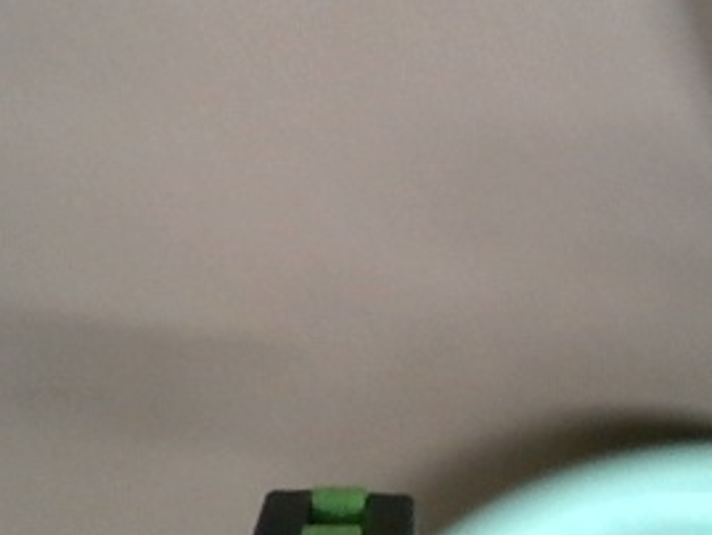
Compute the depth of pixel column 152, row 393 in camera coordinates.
about 25.1 centimetres

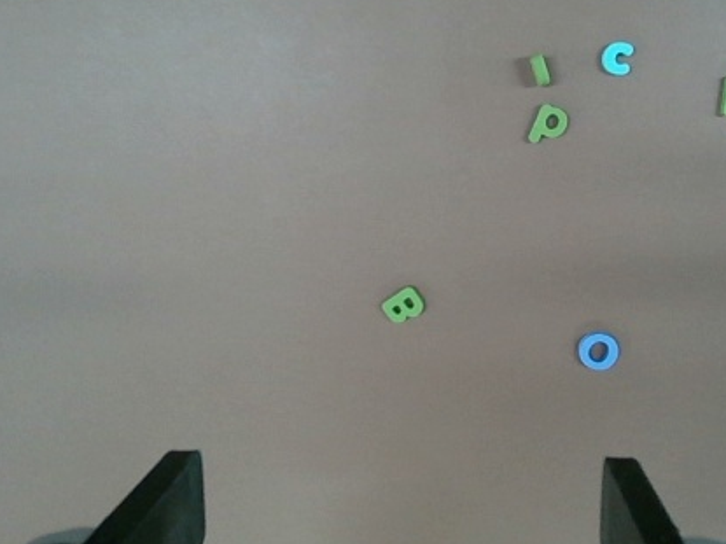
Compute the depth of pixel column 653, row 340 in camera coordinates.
about 56.1 centimetres

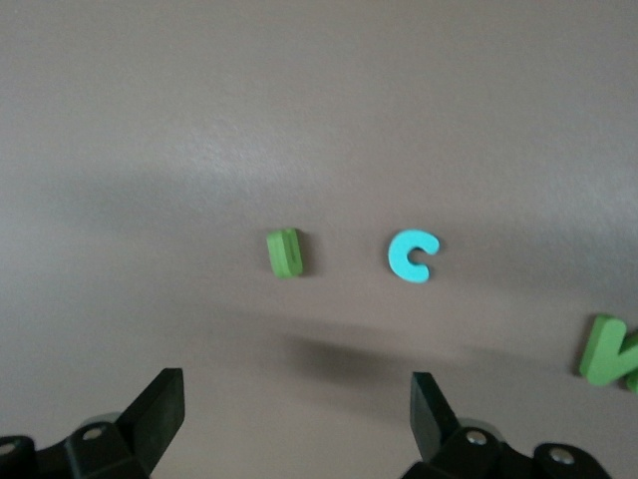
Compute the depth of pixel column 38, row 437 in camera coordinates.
about 25.4 centimetres

